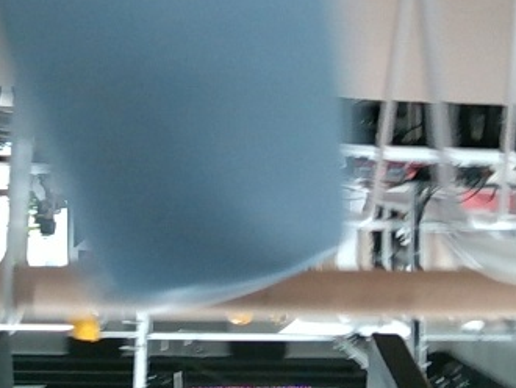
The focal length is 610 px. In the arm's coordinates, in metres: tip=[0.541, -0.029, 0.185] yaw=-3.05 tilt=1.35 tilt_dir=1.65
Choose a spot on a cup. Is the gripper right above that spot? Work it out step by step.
Cup: at (146, 22)
Where the gripper would land: above the picture
Offset right in the picture ≈ -0.012 m
Offset up in the picture ≈ 0.035 m (measured parallel to the ground, though from here the point appears below the landing spot)
Picture right, in the arm's axes = (cos(yaw), sin(yaw)) = (cos(-3.05), sin(-3.05)) = (-0.996, -0.091)
Picture up, in the arm's axes = (-sin(yaw), cos(yaw)) = (0.091, -0.996)
Move = offset right · picture right + offset up · picture up = -0.012 · (-0.996, -0.091) + 0.035 · (0.091, -0.996) = (0.015, -0.034) m
Goal = tip + move = (0.541, -0.029) + (0.015, -0.034) = (0.556, -0.063) m
Length of the move = √(0.015² + (-0.034)²) = 0.037 m
Lined up (within 0.02 m)? 0.037 ≥ 0.02, so no
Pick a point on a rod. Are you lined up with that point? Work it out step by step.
Rod: at (474, 293)
Where the gripper would land: above the picture
Offset right in the picture ≈ 0.076 m
Offset up in the picture ≈ 0.001 m
Picture right, in the arm's axes = (cos(yaw), sin(yaw)) = (cos(-3.05), sin(-3.05)) = (-0.996, -0.091)
Picture up, in the arm's axes = (-sin(yaw), cos(yaw)) = (0.091, -0.996)
Move = offset right · picture right + offset up · picture up = 0.076 · (-0.996, -0.091) + 0.001 · (0.091, -0.996) = (-0.076, -0.008) m
Goal = tip + move = (0.541, -0.029) + (-0.076, -0.008) = (0.465, -0.037) m
Length of the move = √((-0.076)² + (-0.008)²) = 0.076 m
Lined up (within 0.02 m)? 0.076 ≥ 0.02, so no
